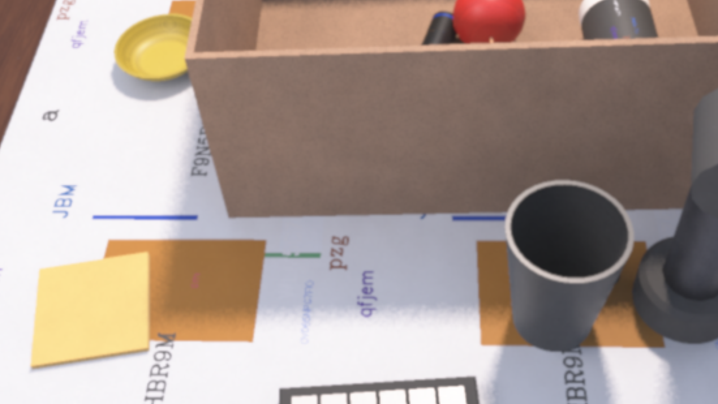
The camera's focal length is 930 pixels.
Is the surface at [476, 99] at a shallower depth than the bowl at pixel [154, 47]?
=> Yes.
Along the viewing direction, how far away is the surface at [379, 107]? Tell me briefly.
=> Roughly 62.0 cm from the viewpoint.
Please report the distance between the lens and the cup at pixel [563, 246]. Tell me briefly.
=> Roughly 63.3 cm from the viewpoint.
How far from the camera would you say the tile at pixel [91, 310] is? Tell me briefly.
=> Estimated at 67.2 cm.
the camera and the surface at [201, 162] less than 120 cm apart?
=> Yes.
